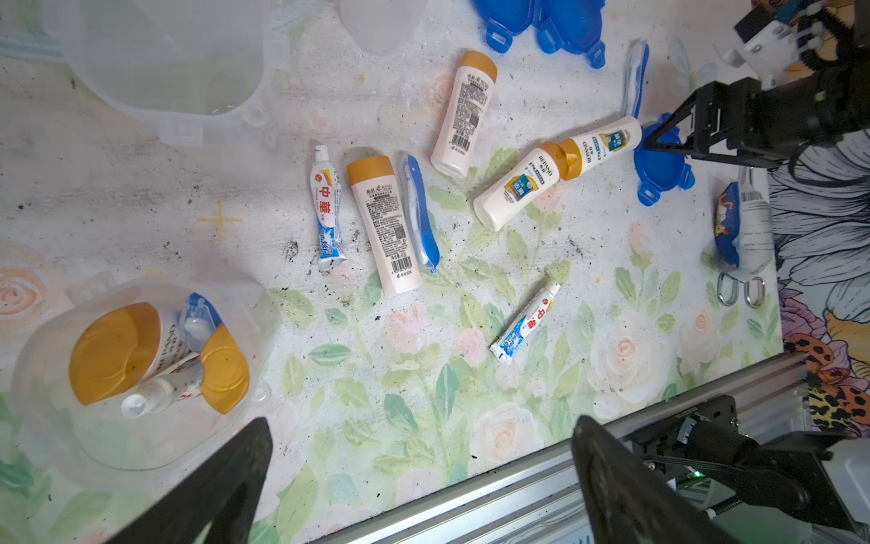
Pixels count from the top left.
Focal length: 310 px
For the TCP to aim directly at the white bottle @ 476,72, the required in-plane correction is 5 centimeters to the right and 11 centimeters up.
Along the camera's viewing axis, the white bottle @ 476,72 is 31 centimeters out.
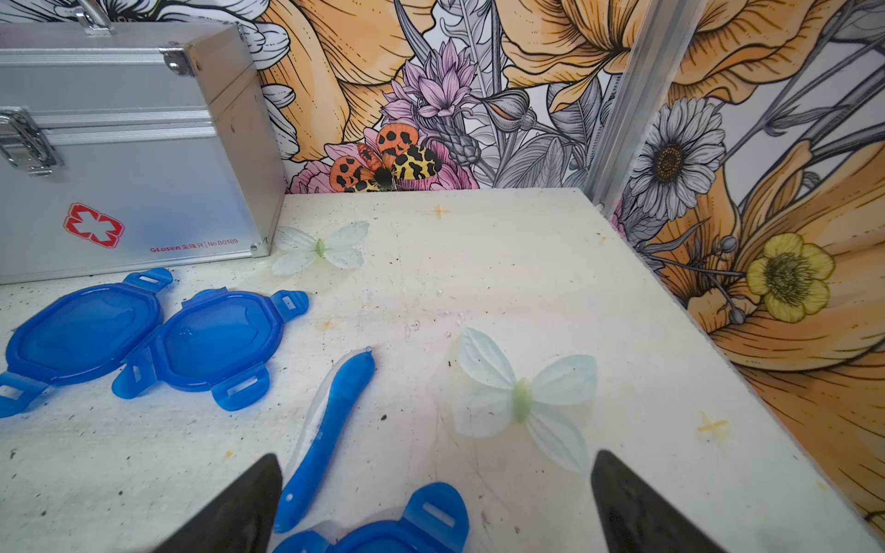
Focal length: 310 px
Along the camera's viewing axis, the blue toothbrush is 21 centimeters out.
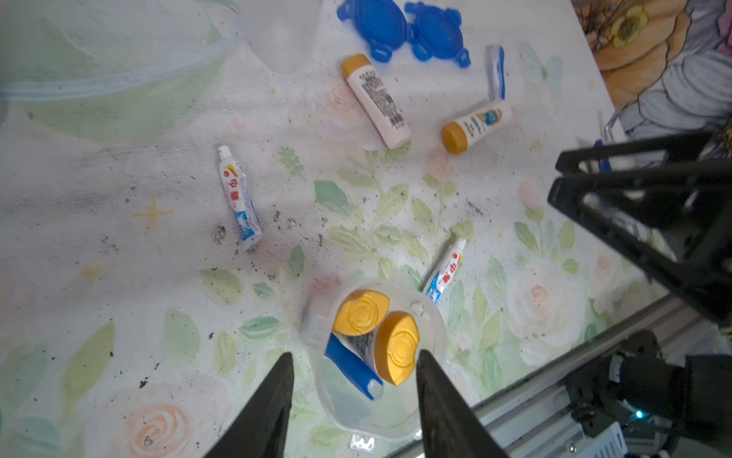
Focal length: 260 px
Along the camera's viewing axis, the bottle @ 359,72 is 32 centimeters out.
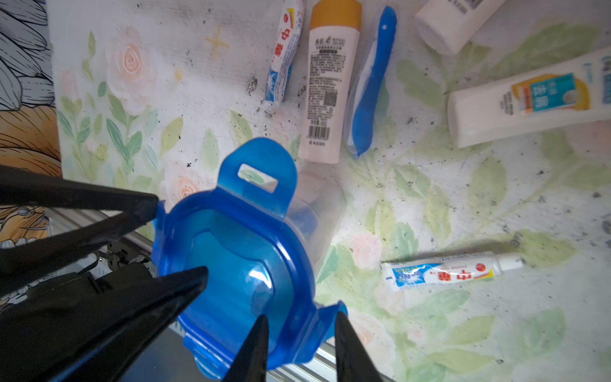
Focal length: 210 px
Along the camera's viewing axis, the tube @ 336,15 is 17 centimeters out.
